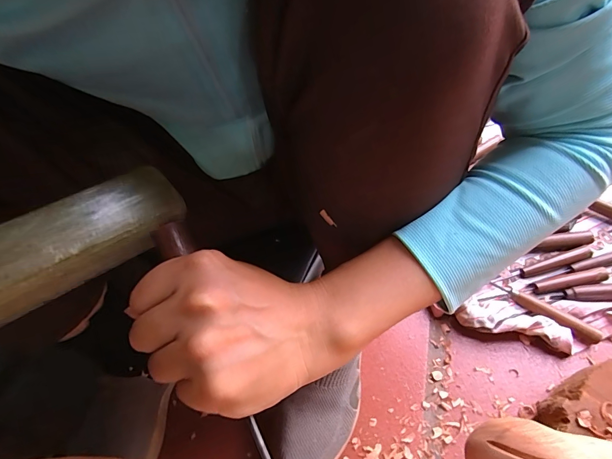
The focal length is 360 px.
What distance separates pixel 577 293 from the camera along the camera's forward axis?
1.518 ft

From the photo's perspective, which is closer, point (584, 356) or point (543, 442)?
point (543, 442)

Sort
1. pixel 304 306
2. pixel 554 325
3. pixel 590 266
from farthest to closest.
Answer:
1. pixel 590 266
2. pixel 554 325
3. pixel 304 306

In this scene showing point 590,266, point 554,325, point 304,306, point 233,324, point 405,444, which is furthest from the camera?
point 590,266

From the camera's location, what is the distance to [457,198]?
0.660ft

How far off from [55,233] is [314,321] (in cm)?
12.6

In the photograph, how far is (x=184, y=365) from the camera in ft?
0.547

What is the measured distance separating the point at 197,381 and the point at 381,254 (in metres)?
0.109

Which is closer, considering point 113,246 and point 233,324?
point 233,324

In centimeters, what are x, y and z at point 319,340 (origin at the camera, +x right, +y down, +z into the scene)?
(0.7, 5.6, 18.4)

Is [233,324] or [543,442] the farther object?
[543,442]

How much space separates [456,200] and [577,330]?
0.381 m

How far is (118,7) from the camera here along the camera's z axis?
178 millimetres

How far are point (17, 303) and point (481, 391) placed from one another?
44.9 cm

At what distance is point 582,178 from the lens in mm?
189

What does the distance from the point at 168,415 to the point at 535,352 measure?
1.492 feet

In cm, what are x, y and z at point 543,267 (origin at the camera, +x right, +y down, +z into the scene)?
(35.4, 5.7, 50.7)

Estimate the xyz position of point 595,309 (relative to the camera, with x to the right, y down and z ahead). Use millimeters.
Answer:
(392, 109, 454)

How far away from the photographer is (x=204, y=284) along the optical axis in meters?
0.168

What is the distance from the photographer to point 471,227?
19.2 cm

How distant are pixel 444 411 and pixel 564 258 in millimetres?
295

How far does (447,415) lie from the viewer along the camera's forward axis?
40.5cm

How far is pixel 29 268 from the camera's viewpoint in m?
0.168
